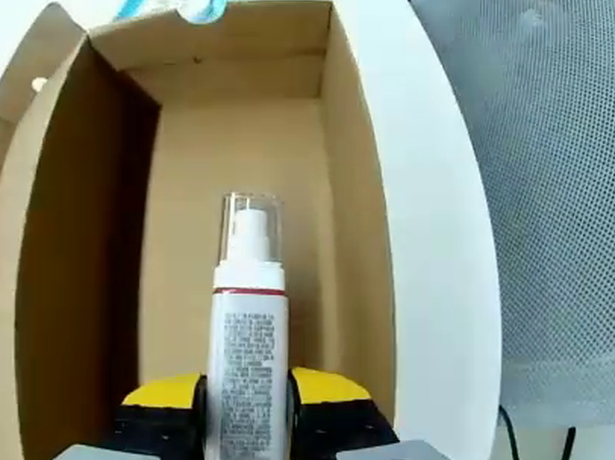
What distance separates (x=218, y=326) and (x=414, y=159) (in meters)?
0.19

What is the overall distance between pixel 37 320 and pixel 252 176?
15.7 centimetres

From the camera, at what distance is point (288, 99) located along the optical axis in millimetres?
230

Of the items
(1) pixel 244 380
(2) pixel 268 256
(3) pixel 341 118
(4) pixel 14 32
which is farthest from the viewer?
(4) pixel 14 32

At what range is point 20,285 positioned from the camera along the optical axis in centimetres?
9.4

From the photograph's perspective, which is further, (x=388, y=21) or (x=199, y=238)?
(x=388, y=21)

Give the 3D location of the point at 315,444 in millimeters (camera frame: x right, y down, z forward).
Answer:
(4, 51, 65)

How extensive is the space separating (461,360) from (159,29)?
28.9 cm

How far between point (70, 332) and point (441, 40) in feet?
1.33

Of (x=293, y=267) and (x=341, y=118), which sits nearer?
(x=341, y=118)

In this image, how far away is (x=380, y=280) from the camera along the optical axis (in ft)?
0.40

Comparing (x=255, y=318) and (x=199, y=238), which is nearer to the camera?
(x=255, y=318)

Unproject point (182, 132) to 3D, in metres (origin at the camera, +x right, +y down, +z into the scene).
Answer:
(-0.090, -0.073, 0.214)

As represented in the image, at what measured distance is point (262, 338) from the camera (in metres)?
0.10

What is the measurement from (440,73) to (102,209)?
12.12 inches

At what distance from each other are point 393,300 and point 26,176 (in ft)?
0.58

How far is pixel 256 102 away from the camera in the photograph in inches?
8.92

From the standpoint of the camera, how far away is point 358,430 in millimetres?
69

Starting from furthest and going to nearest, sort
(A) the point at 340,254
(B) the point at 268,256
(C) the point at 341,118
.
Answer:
(A) the point at 340,254, (C) the point at 341,118, (B) the point at 268,256

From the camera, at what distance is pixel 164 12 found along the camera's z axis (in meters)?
0.14

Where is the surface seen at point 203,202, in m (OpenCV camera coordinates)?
(-0.068, -0.019, 0.202)

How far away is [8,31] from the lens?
250mm

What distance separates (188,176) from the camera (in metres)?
0.21
